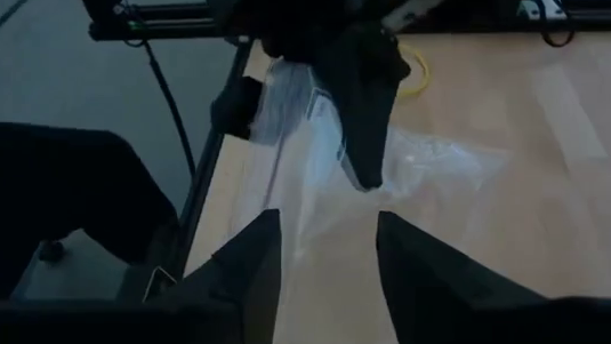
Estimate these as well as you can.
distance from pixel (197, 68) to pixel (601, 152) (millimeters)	1552
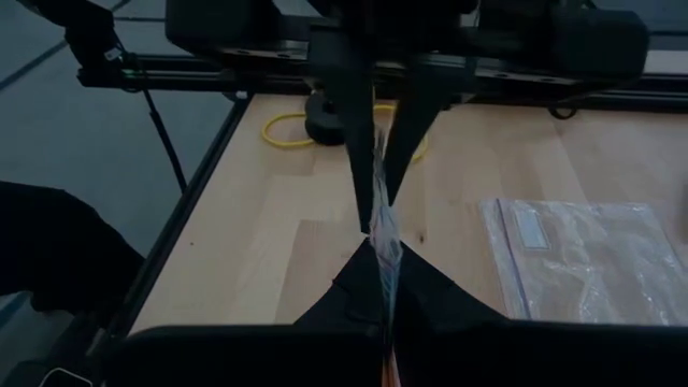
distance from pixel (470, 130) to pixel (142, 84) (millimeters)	496
